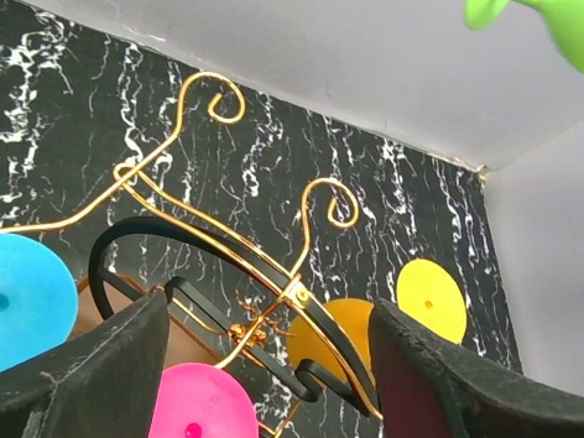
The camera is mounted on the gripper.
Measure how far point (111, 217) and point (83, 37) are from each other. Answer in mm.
Best guess: 269 mm.
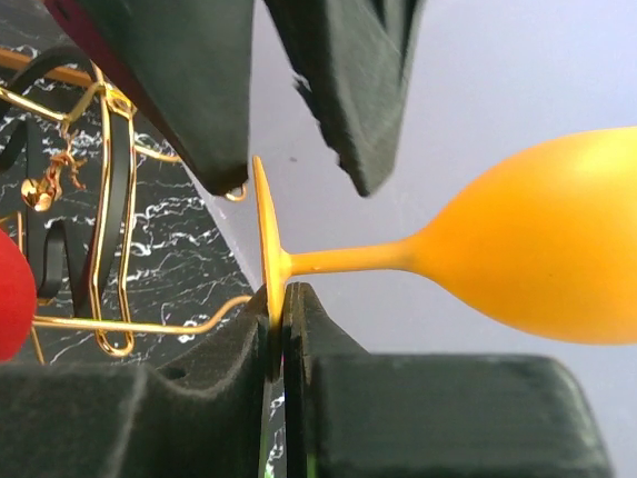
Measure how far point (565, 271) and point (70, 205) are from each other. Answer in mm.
Best guess: 554 mm.
